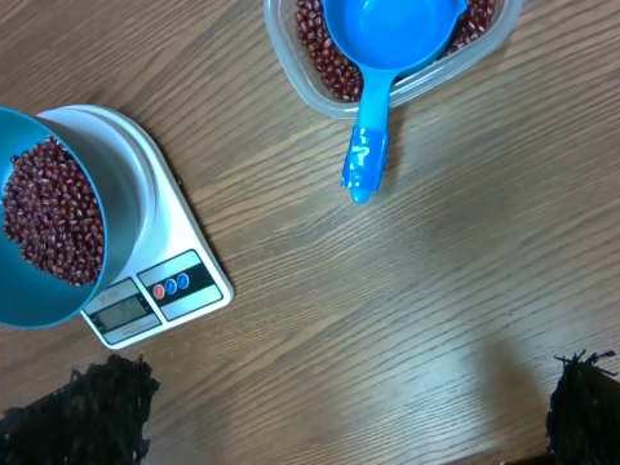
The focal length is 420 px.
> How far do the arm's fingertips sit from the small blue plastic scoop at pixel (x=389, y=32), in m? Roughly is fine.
0.27 metres
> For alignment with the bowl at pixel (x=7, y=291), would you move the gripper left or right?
Left
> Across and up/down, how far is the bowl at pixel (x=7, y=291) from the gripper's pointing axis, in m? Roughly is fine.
Left: 0.29 metres / down: 0.12 metres
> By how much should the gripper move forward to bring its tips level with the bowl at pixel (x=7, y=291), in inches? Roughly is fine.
9 inches
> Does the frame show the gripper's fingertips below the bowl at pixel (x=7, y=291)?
Yes
